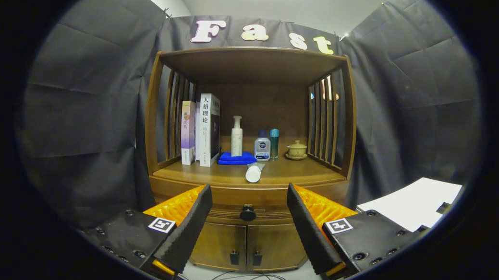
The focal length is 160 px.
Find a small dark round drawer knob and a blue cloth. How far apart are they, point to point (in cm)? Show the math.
Small dark round drawer knob: pixel (247, 215), depth ≈ 28.8 cm
Blue cloth: pixel (244, 159), depth ≈ 53.4 cm
Difference across the image ≈ 8.6 cm
Depth difference = 53.4 - 28.8 = 24.6 cm
Straight-line distance = √(difference across the image² + depth difference²) = √(8.6² + 24.6²) = 26.1 cm
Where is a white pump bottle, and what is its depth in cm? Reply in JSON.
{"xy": [236, 132], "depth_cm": 59.0}
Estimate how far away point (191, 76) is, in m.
0.571
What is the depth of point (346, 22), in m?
1.289
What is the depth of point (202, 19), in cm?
119.5
